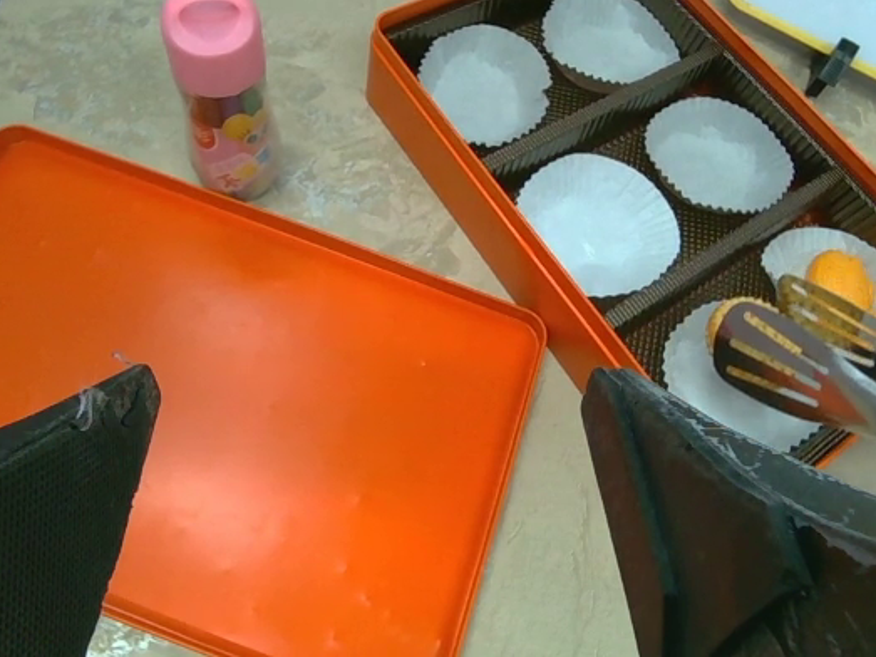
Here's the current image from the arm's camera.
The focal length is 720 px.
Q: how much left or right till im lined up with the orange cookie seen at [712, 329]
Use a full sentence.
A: The left/right gap between the gripper fingers and the orange cookie seen at [712, 329] measures 14.9 cm right.
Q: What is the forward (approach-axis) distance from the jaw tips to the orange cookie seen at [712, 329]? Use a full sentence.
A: The approach depth from the fingertips to the orange cookie seen at [712, 329] is about 13.1 cm.
